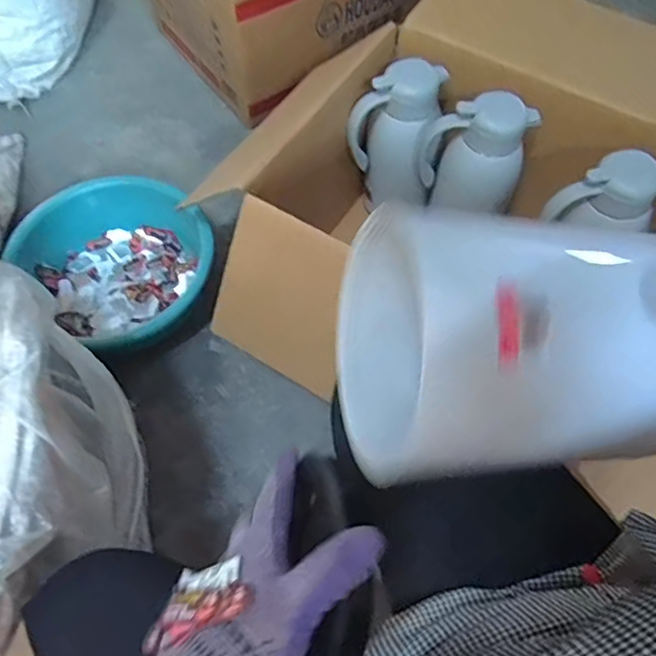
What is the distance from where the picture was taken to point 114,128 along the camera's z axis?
1310 millimetres

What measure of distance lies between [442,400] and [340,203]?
81.7 centimetres

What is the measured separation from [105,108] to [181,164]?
0.967 feet

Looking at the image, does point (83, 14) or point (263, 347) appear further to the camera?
point (83, 14)

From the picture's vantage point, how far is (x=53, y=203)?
100.1 centimetres

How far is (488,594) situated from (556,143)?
30.13 inches

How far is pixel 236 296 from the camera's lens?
79.0 cm

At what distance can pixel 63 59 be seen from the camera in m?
1.334

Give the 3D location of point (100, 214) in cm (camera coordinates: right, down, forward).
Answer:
(-41.7, -20.8, 103.4)

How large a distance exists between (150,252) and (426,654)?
88.4 centimetres

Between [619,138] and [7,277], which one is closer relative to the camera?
[7,277]

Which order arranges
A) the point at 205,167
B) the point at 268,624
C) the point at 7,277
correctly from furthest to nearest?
1. the point at 205,167
2. the point at 7,277
3. the point at 268,624

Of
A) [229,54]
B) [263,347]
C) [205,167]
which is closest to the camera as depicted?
[263,347]

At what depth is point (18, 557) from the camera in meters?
0.437

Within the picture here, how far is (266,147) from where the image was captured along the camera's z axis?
943mm

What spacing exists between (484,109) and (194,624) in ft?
2.553

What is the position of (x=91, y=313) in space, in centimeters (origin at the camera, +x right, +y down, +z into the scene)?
(-42.3, -2.6, 100.7)

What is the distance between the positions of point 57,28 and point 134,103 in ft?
0.719

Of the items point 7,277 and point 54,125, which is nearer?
point 7,277

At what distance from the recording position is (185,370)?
0.960 metres

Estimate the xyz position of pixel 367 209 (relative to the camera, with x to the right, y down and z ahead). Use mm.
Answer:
(80, -237, 1128)

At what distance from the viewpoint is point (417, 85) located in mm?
875

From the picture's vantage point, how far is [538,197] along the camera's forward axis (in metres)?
1.029
